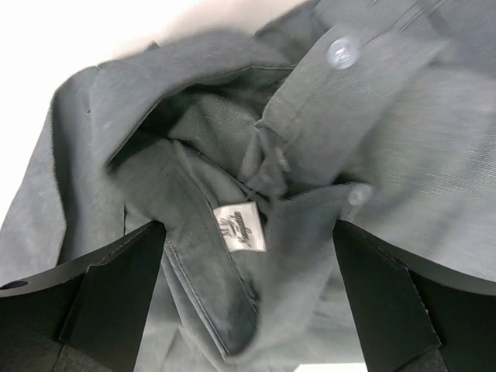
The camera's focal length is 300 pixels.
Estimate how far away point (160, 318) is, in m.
0.17
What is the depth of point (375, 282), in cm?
10.3
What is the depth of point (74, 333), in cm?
7.6
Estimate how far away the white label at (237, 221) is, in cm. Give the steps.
True span ~ 2.4 cm
Edges: (234, 204), (243, 251)
Apparent span = sqrt((243 - 234)**2 + (251 - 204)**2) = 48 px
Distance from the camera = focal length * true span / apparent span = 300 * 2.4 / 48 = 15.0 cm
